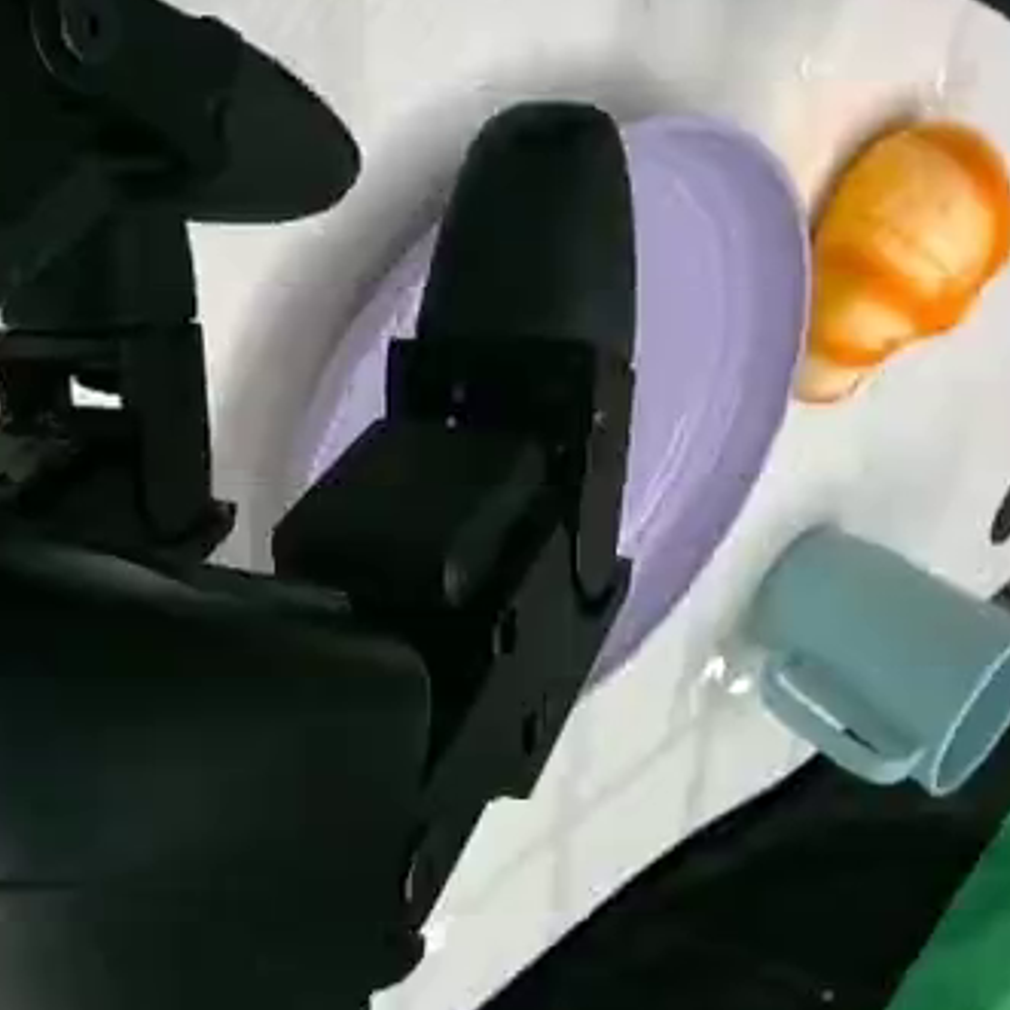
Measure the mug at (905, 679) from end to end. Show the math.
Actual size ≈ 11.5 cm
Edges: (753, 601), (1006, 731)
Apparent size = √((1006 − 753)² + (731 − 601)²) = 284 px
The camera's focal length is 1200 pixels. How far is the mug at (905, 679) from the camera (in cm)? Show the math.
Distance = focal length × actual size / apparent size = 1200 × 11.5 / 284 = 48.6 cm
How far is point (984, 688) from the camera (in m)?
0.485
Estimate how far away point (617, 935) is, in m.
0.909
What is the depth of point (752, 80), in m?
0.344
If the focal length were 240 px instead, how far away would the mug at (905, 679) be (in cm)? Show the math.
Distance = focal length × actual size / apparent size = 240 × 11.5 / 284 = 9.7 cm
